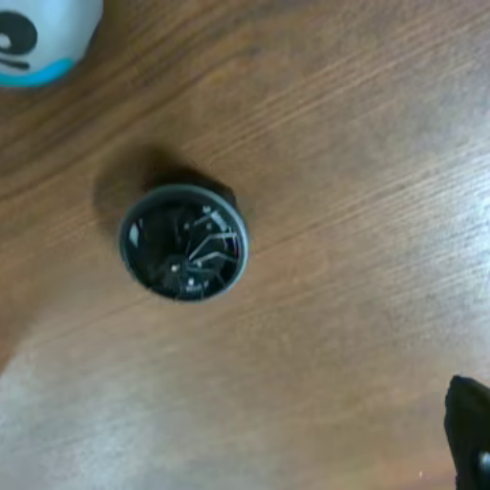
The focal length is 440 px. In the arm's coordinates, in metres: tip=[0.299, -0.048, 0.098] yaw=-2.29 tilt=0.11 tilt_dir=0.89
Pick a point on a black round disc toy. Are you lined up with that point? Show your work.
Black round disc toy: at (183, 233)
Spot straight below the gripper: (234, 241)
Gap right in the picture ~ -0.020 m
Gap up in the picture ~ 0.003 m
Picture right, in the arm's axes = (cos(yaw), sin(yaw)) = (cos(-2.29), sin(-2.29)) = (-0.659, -0.752)
Picture up, in the arm's axes = (-sin(yaw), cos(yaw)) = (0.752, -0.659)
Move = gap right * picture right + gap up * picture up = -0.020 * (-0.659, -0.752) + 0.003 * (0.752, -0.659) = (0.015, 0.013) m
Goal = tip + move = (0.299, -0.048) + (0.015, 0.013) = (0.314, -0.035) m
Distance to move = sqrt(0.015**2 + 0.013**2) = 0.01985 m
Lined up (within 0.02 m)? 0.01985 < 0.02, so yes
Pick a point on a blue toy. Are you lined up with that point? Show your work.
Blue toy: at (11, 41)
Spot straight below the gripper: (234, 241)
Gap right in the picture ~ -0.061 m
Gap up in the picture ~ 0.071 m
Picture right, in the arm's axes = (cos(yaw), sin(yaw)) = (cos(-2.29), sin(-2.29)) = (-0.659, -0.752)
Picture up, in the arm's axes = (-sin(yaw), cos(yaw)) = (0.752, -0.659)
Move = gap right * picture right + gap up * picture up = -0.061 * (-0.659, -0.752) + 0.071 * (0.752, -0.659) = (0.094, -0.001) m
Goal = tip + move = (0.299, -0.048) + (0.094, -0.001) = (0.393, -0.049) m
Distance to move = sqrt(0.094**2 + (-0.001)**2) = 0.094 m
Lined up (within 0.02 m)? 0.094 >= 0.02, so no
